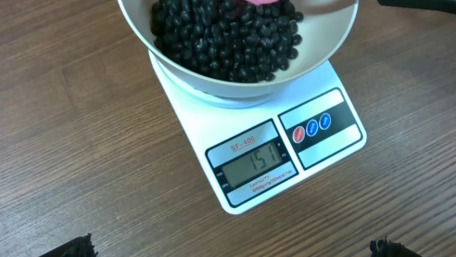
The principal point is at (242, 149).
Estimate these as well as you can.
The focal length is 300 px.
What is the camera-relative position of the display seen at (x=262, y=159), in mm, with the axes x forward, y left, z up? 267, -18, -9
